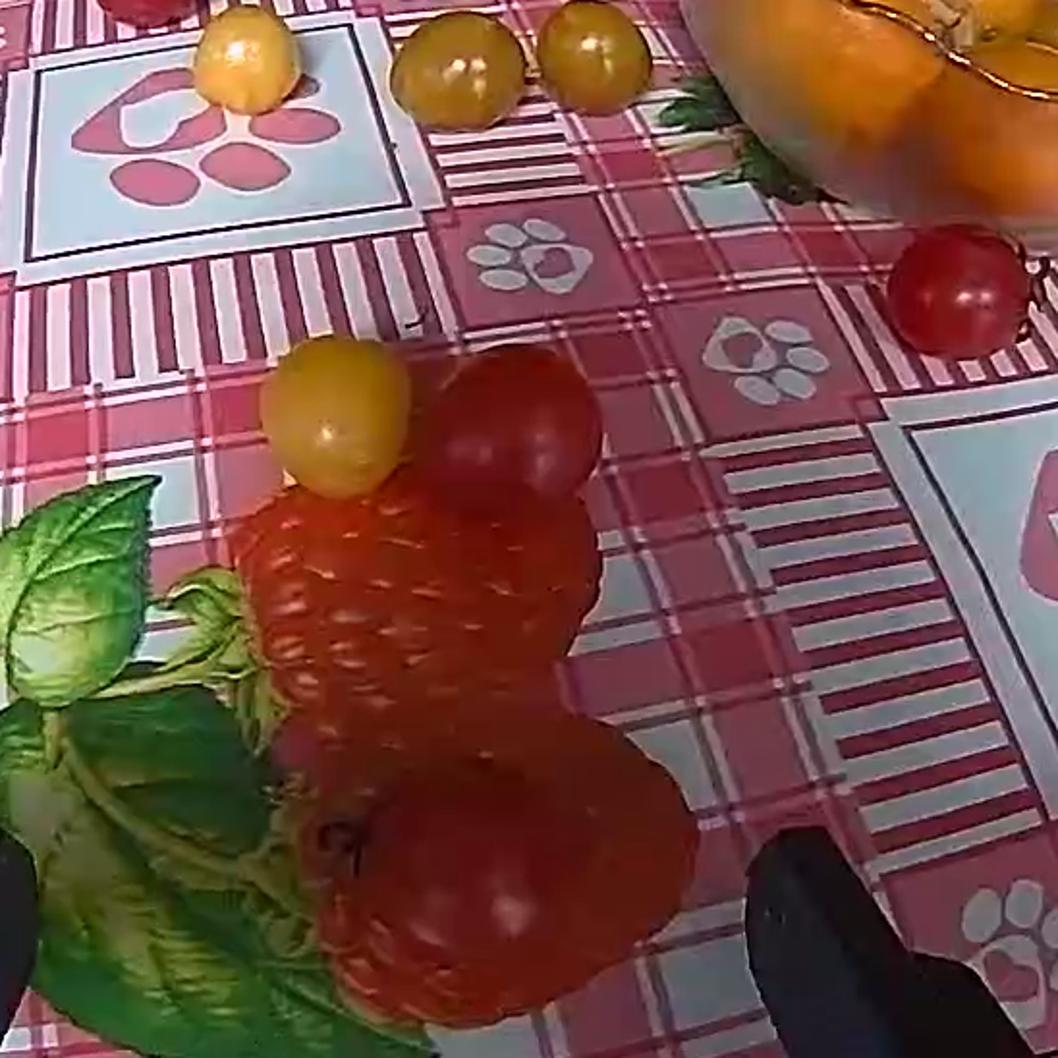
Operator: which way does the yellow cherry tomato near column 340, row 398 need to move to get to the red cherry tomato near column 962, row 284? left or right?
a. right b. left
Robot: a
Operator: Does the yellow cherry tomato near column 340, row 398 measure narrower than 3 centimetres?
a. No b. Yes
Robot: b
